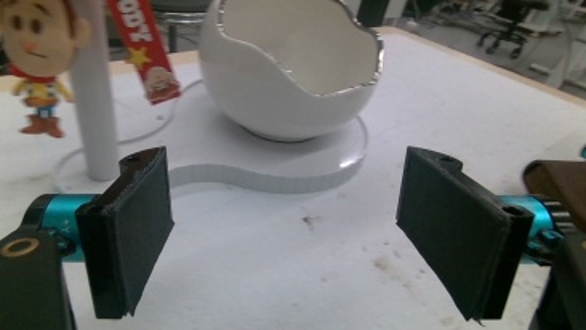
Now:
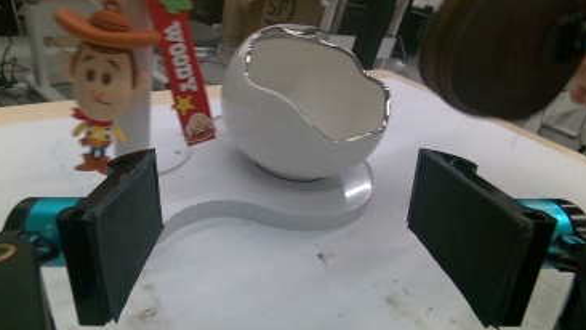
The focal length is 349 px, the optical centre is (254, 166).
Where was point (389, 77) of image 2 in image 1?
[394, 33]
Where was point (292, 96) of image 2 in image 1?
[279, 53]
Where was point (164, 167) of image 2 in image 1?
[142, 132]
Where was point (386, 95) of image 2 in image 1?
[379, 45]
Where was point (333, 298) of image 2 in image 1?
[317, 263]
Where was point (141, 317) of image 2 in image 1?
hidden
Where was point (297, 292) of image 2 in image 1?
[278, 257]
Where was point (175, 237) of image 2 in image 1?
hidden
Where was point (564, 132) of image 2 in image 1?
out of view
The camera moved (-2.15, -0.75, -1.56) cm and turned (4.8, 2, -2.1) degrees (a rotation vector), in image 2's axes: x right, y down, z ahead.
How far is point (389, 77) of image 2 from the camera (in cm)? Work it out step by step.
Same point in image 1: (394, 33)
Lens distortion: small
Corrected for the turn = (394, 33) rotated by (-4.8, -2, 2.1) degrees = (381, 72)
Disparity in x = 381 - 389 = -8 px, too small to triangulate
Estimated depth ≈ 69.1 cm
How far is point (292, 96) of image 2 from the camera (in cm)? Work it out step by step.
Same point in image 1: (279, 53)
Lens distortion: small
Corrected for the turn = (279, 53) rotated by (-4.8, -2, 2.1) degrees = (270, 85)
Disparity in x = 270 - 292 = -22 px
Pixels from centre = 270 - 254 = 16 px
Depth = (focal length * move right - pixels from centre * move ahead) / disparity = (349 * (-2.15) - 16 * (-1.56)) / (-22) = (-750.35 - (-24.96)) / (-22) = -725.39 / (-22) = 33.0 cm
